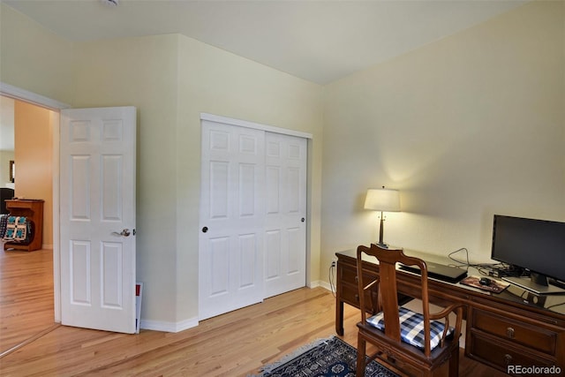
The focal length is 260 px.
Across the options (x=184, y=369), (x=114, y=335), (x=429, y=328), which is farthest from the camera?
(x=114, y=335)

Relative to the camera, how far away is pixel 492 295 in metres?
1.50

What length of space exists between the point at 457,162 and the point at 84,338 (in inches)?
144

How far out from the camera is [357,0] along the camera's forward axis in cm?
191

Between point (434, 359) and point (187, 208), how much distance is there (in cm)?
220

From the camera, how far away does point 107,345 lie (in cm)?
214

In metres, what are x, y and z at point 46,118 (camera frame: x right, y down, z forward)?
(-4.65, -1.37, 5.02)

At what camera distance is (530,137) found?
192cm

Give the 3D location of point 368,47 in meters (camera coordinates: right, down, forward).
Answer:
(0.86, -1.41, 2.55)

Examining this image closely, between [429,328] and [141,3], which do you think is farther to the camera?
[141,3]

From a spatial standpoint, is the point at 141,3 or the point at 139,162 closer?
the point at 141,3

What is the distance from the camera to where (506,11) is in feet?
6.63

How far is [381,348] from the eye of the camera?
167 centimetres

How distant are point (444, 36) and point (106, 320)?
13.3 ft

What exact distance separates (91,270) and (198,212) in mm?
1090

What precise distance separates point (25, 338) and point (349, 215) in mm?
3344

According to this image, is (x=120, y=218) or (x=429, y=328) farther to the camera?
(x=120, y=218)

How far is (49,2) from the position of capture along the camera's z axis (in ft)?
6.45

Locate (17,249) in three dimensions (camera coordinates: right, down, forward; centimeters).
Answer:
(-506, 116, 487)

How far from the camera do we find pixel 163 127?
2389 mm

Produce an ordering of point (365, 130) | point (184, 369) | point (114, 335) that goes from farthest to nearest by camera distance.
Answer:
point (365, 130) → point (114, 335) → point (184, 369)

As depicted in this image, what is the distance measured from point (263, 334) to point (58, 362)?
62.1 inches

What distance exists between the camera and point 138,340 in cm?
223
